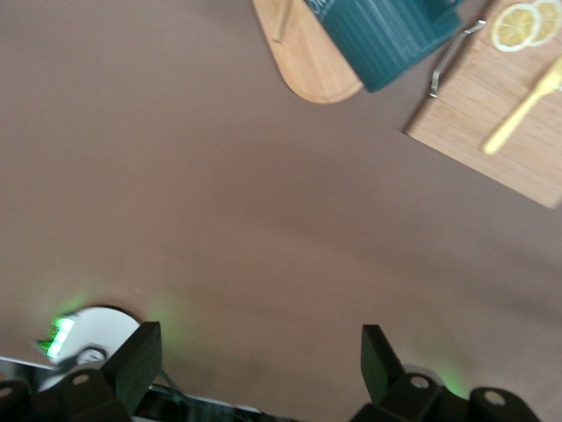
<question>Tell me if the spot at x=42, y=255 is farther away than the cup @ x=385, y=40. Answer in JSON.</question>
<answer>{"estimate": true}</answer>
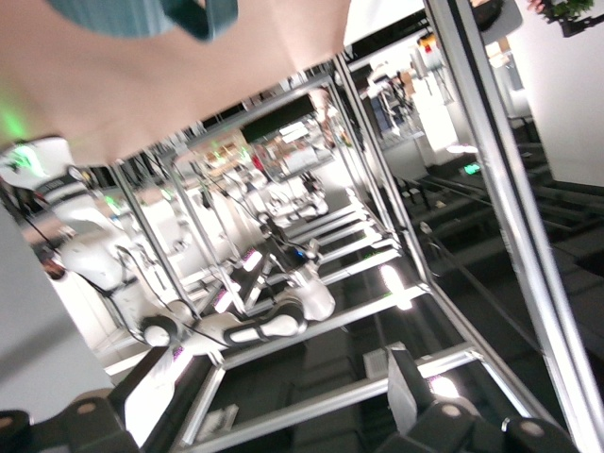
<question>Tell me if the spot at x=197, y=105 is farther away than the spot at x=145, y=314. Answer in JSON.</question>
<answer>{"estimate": true}</answer>
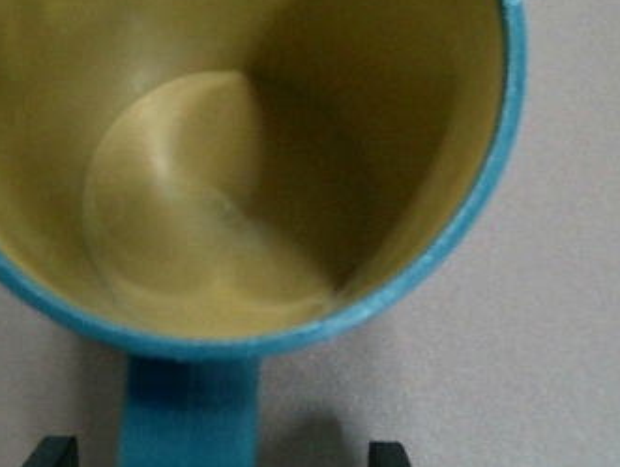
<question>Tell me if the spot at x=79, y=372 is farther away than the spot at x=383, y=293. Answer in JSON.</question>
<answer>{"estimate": true}</answer>
